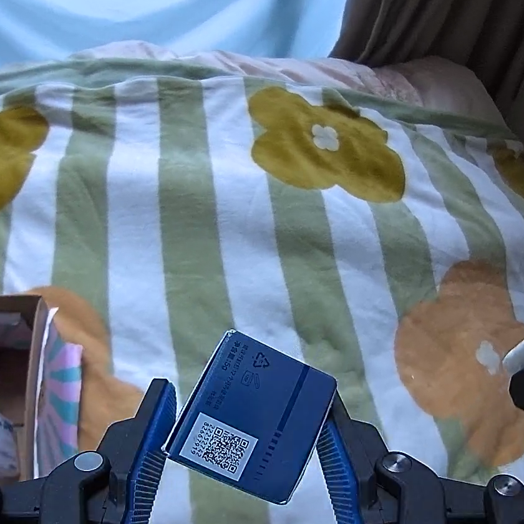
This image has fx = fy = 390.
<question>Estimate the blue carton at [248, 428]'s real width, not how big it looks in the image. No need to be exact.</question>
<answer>Approximately 4 centimeters.</answer>
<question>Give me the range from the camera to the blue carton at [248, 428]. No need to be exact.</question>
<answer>Approximately 10 centimeters.</answer>
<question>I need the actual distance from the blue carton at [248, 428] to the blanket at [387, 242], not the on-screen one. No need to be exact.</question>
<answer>Approximately 42 centimeters.</answer>
